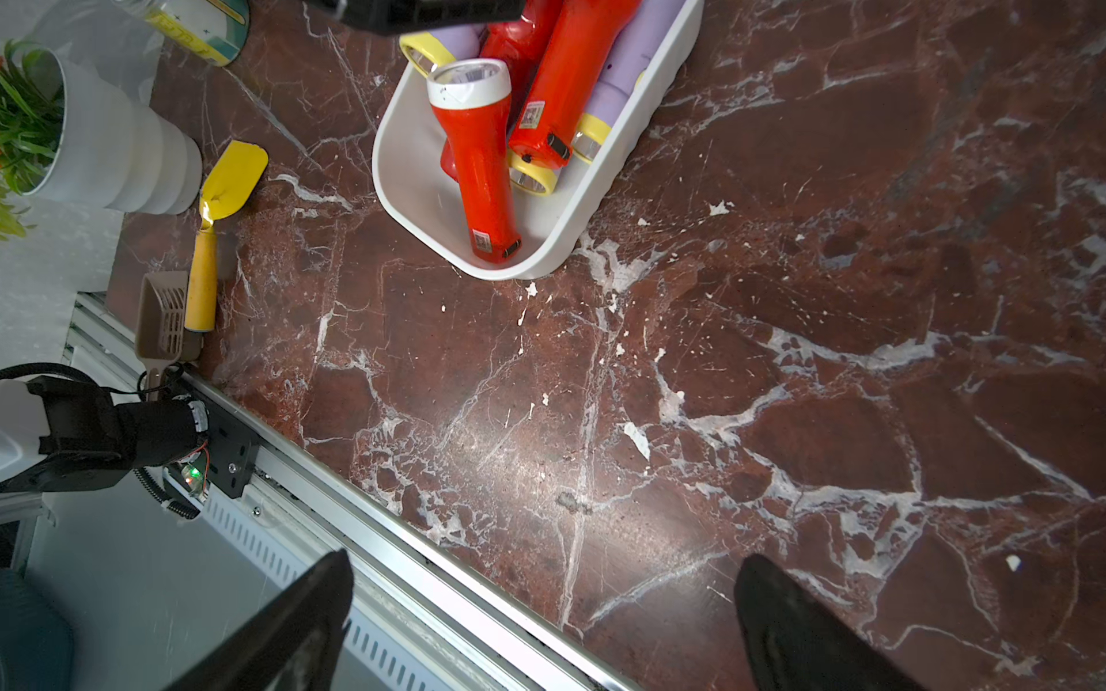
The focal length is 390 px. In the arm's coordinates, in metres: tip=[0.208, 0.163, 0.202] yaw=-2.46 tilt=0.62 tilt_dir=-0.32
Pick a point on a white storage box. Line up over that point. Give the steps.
White storage box: pixel (416, 190)
Going straight down, the gripper lands at: (640, 436)
Offset right in the image ≈ -0.170 m
Offset up in the image ≈ 0.176 m
Image right, in the arm's axes = (cos(yaw), sin(yaw)) = (cos(-2.46), sin(-2.46)) = (-0.777, -0.630)
Image up, in the arm's axes = (-sin(yaw), cos(yaw)) = (0.630, -0.777)
Move = offset right · image right + offset up · image up = -0.170 · (-0.777, -0.630) + 0.176 · (0.630, -0.777) = (0.243, -0.030) m
Goal = tip + move = (0.208, 0.163) + (0.243, -0.030) = (0.451, 0.133) m
Length of the move = √(0.243² + (-0.030)²) = 0.245 m
Lined up before moving (within 0.02 m)? 0.245 ≥ 0.02, so no
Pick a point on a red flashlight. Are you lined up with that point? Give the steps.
Red flashlight: pixel (581, 32)
Going straight down, the gripper lands at: (640, 436)
Offset right in the image ≈ -0.024 m
Offset up in the image ≈ 0.226 m
Image right, in the arm's axes = (cos(yaw), sin(yaw)) = (cos(-2.46), sin(-2.46)) = (-0.777, -0.630)
Image up, in the arm's axes = (-sin(yaw), cos(yaw)) = (0.630, -0.777)
Move = offset right · image right + offset up · image up = -0.024 · (-0.777, -0.630) + 0.226 · (0.630, -0.777) = (0.161, -0.160) m
Goal = tip + move = (0.208, 0.163) + (0.161, -0.160) = (0.369, 0.003) m
Length of the move = √(0.161² + (-0.160)²) = 0.227 m
Lined up (within 0.02 m)? 0.227 ≥ 0.02, so no
